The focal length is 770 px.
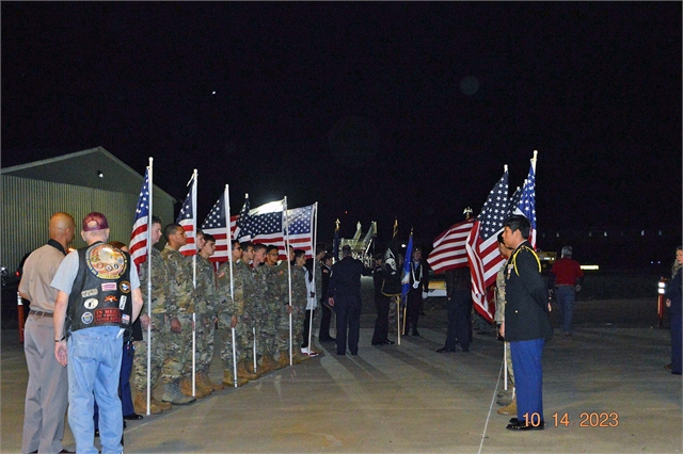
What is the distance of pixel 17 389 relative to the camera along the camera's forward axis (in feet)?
34.7

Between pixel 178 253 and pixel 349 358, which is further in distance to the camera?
pixel 349 358

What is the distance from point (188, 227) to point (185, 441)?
3242 millimetres

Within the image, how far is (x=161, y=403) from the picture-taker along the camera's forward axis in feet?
29.7

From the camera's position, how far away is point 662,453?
6816mm

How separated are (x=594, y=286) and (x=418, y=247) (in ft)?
74.3

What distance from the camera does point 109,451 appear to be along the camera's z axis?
21.0ft

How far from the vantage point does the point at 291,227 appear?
565 inches

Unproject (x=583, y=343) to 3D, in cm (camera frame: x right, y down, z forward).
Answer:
(478, 231, 1520)

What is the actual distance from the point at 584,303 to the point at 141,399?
67.6 ft

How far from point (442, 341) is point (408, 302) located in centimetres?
173

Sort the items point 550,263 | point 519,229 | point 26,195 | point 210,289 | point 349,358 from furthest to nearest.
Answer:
point 550,263, point 26,195, point 349,358, point 210,289, point 519,229

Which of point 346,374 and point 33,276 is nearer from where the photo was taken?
point 33,276

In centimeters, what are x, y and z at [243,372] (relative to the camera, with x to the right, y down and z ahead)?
(-147, 220, 1159)

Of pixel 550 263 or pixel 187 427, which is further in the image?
pixel 550 263

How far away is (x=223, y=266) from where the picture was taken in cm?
1077

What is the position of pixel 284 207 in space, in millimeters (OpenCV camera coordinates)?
(-975, -337, 13117)

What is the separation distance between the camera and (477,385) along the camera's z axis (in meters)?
10.6

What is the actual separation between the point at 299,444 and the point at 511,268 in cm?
278

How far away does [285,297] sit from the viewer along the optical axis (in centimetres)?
1291

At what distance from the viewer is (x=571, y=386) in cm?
1038

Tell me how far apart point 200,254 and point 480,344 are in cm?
752

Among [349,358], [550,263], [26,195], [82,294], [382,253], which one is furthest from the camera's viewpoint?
[550,263]
